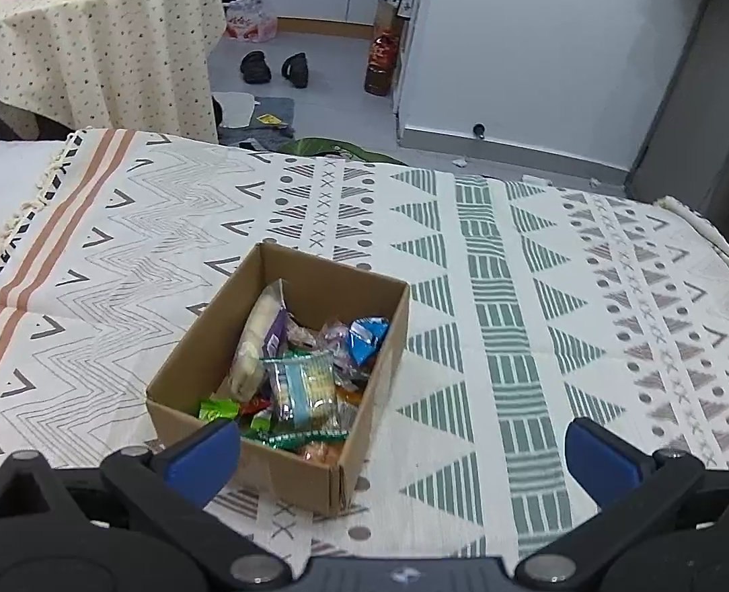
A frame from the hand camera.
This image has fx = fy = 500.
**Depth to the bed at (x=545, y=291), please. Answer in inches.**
23.1 inches

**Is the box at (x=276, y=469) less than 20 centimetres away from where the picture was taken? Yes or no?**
No

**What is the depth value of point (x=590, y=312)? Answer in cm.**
57.0 centimetres

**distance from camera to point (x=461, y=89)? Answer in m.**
1.551 metres

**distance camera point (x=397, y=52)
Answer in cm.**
182.1 centimetres

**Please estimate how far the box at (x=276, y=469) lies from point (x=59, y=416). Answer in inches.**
9.5 inches

